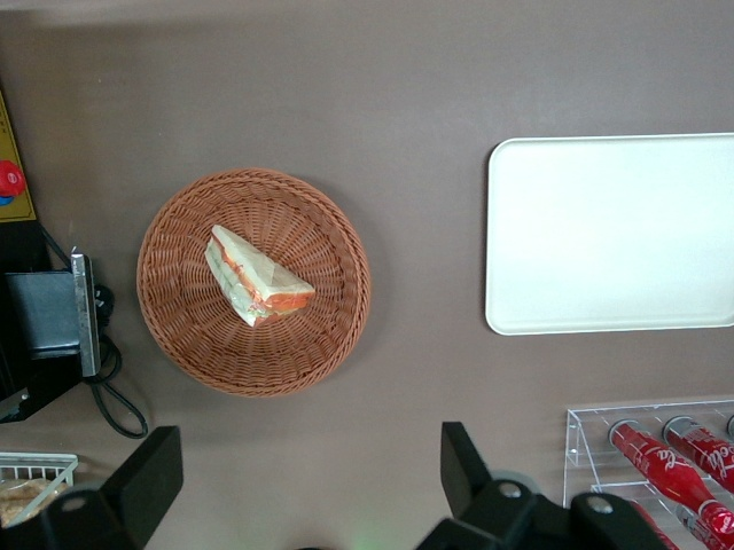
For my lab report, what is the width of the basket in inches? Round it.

About 12 inches, judging by the image.

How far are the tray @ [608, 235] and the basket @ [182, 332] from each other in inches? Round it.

Estimated: 23 inches.

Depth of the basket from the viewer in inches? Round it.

The basket sits about 23 inches away.

